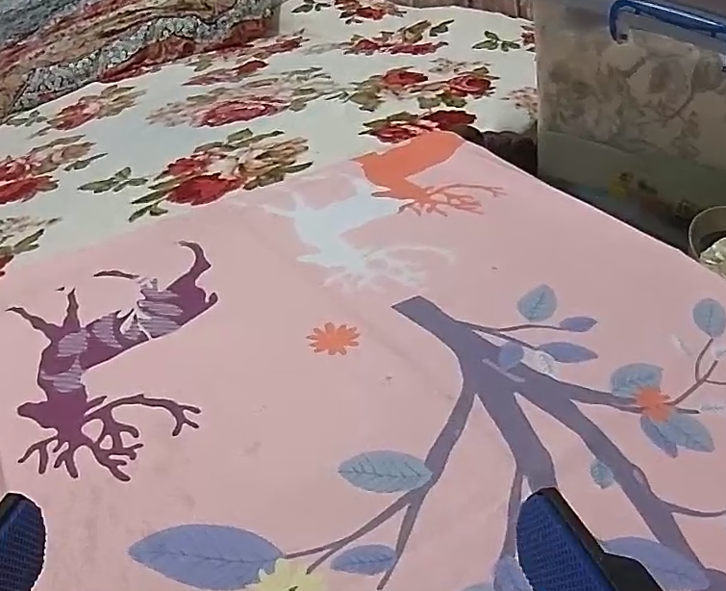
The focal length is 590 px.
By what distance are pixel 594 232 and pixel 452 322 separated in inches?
7.08

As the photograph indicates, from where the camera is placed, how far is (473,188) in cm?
56.6

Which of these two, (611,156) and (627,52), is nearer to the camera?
(627,52)

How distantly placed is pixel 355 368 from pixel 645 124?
1.683 feet

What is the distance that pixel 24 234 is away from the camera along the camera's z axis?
709 mm

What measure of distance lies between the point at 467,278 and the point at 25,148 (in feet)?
3.302

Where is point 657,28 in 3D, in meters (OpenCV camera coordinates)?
(0.330, -0.294, 0.543)

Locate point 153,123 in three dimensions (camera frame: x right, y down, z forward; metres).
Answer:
(-0.386, -0.330, 1.029)

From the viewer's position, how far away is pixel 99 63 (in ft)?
4.428

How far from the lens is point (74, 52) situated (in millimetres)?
1345

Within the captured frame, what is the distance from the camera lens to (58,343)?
40.1 centimetres

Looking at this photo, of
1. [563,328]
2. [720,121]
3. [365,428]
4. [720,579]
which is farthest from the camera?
[720,121]

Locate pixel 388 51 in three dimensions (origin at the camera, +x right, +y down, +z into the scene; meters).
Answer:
(0.070, -0.552, 1.258)

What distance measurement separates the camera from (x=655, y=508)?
0.878ft

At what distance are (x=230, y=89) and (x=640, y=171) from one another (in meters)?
0.820

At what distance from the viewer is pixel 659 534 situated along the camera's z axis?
0.254 meters

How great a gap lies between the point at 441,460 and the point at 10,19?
2082mm

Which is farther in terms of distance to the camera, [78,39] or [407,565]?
[78,39]

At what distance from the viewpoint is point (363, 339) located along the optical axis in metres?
0.386

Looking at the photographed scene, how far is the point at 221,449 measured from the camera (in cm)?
31.2

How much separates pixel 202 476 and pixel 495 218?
13.37 inches

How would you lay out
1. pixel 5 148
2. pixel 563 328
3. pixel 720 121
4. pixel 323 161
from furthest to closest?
pixel 5 148 → pixel 323 161 → pixel 720 121 → pixel 563 328

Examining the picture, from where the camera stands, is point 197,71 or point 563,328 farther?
point 197,71
